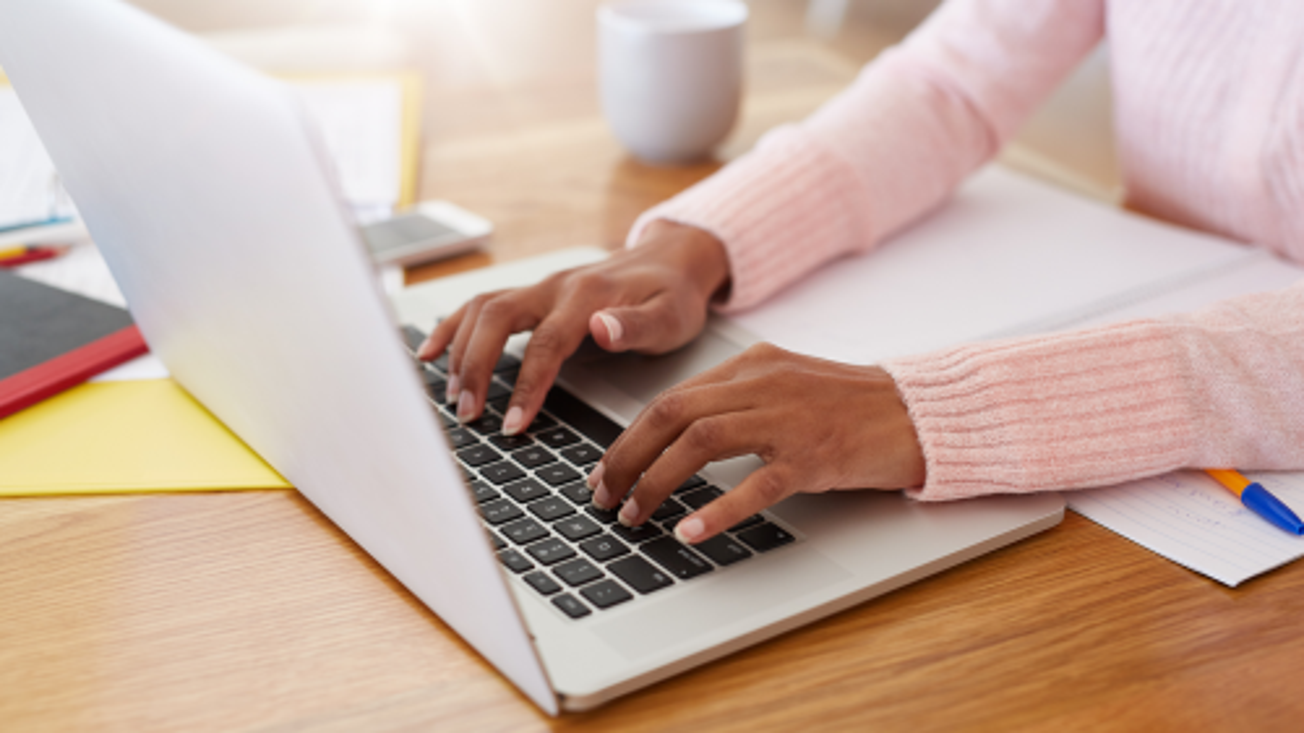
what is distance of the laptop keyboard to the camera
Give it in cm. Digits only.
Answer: 85.2
